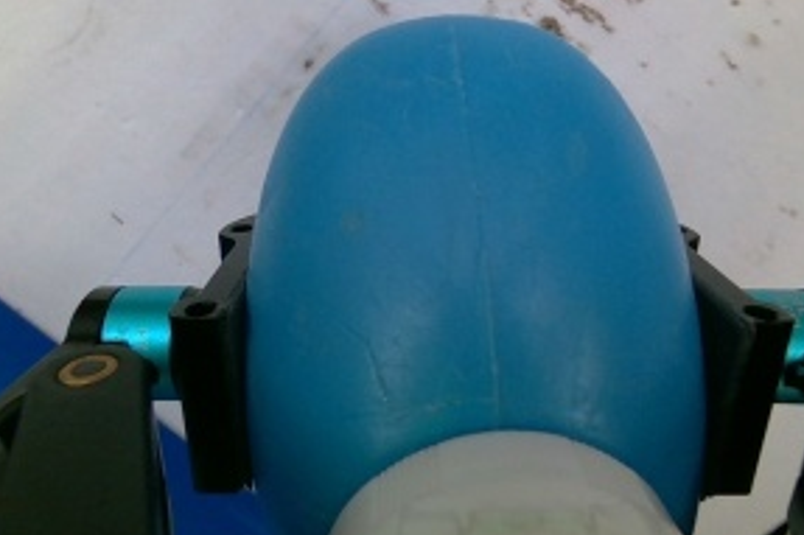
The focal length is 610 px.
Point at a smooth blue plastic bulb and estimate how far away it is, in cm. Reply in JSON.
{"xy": [474, 301], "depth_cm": 7.1}
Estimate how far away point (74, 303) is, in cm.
24.1
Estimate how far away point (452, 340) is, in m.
0.069
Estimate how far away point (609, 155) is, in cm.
8.1
